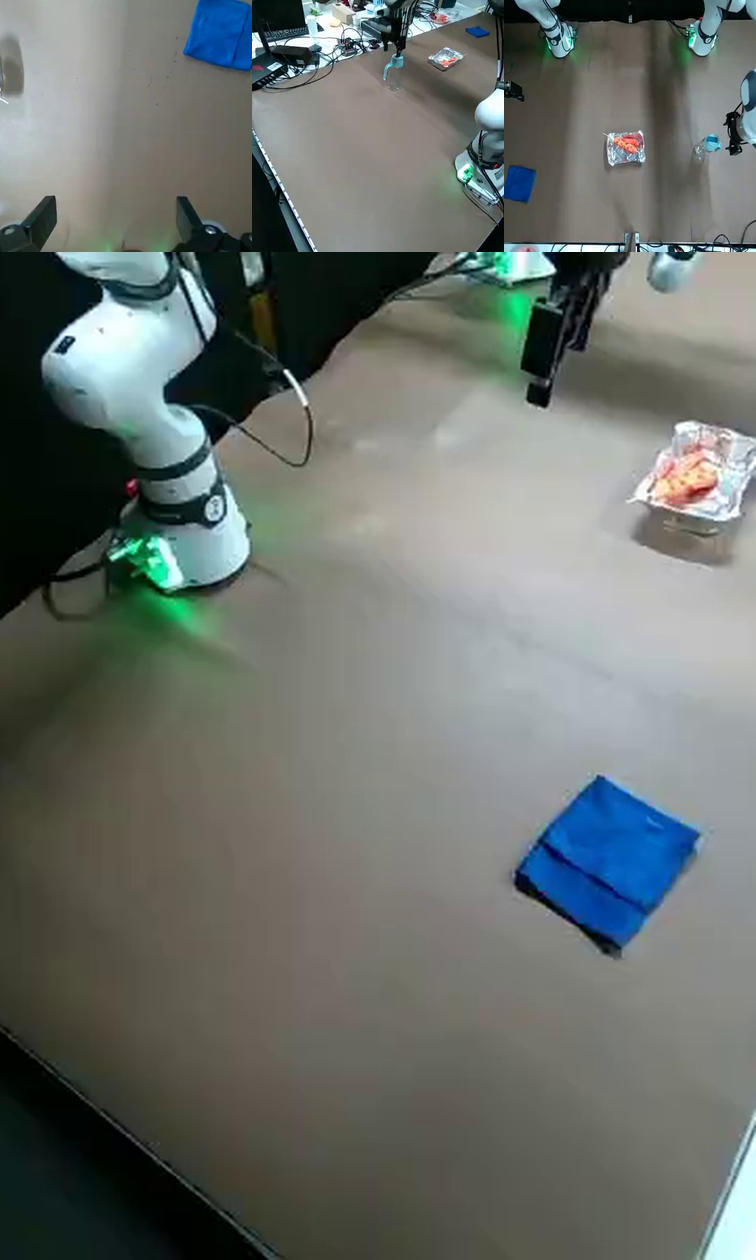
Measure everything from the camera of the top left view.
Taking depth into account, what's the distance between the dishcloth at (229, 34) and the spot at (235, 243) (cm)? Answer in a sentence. The distance of the dishcloth at (229, 34) from the spot at (235, 243) is about 51.2 cm.
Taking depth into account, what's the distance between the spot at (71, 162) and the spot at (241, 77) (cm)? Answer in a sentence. The distance of the spot at (71, 162) from the spot at (241, 77) is about 51.8 cm.
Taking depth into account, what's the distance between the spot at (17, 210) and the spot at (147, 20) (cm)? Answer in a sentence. The distance of the spot at (17, 210) from the spot at (147, 20) is about 69.2 cm.
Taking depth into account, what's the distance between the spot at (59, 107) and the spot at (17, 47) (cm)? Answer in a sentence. The distance of the spot at (59, 107) from the spot at (17, 47) is about 18.7 cm.
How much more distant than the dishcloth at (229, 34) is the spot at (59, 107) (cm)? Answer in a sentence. The spot at (59, 107) is more remote from the camera than the dishcloth at (229, 34) by 8.6 cm.
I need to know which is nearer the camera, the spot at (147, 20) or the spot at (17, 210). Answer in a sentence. Of the spot at (147, 20) and the spot at (17, 210), the one in front from the camera's view is the spot at (147, 20).
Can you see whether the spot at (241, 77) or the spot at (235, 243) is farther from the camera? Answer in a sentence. Comparing the spot at (235, 243) and the spot at (241, 77), the more distant object is the spot at (241, 77).
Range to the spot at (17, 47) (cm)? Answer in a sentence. From the lens, the spot at (17, 47) is about 53.2 cm away.
